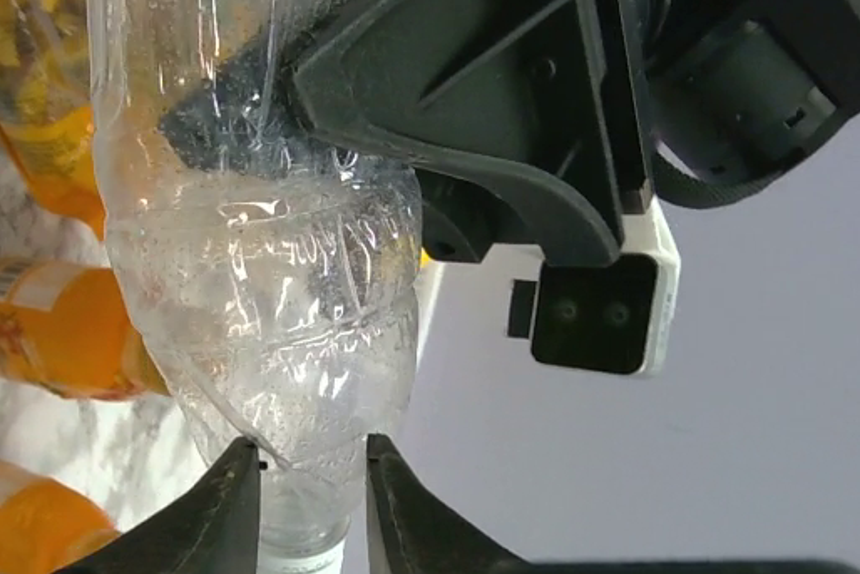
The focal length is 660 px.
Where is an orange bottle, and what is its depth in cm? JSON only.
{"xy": [51, 327], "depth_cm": 28.2}
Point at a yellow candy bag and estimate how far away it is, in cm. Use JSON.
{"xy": [9, 14], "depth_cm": 24.9}
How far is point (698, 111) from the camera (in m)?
0.225
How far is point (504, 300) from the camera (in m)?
0.613
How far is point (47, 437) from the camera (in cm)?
36.5
